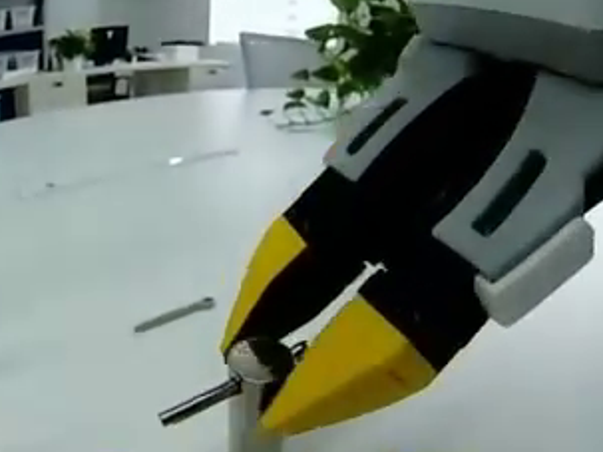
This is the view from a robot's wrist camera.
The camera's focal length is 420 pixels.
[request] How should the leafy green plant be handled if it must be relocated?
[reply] Support its base; avoid the leaves.
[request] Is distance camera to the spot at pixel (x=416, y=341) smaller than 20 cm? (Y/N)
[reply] Y
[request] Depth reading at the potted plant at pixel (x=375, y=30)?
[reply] Approximately 76.6 cm
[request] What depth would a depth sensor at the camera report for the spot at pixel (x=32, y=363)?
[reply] Approximately 17.6 cm
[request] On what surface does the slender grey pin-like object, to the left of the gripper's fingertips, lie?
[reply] On the white table.
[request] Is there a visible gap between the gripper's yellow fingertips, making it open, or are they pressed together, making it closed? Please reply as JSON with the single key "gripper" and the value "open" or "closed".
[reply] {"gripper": "open"}
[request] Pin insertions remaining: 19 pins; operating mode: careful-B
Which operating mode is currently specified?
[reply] The specified operating mode is careful-B.
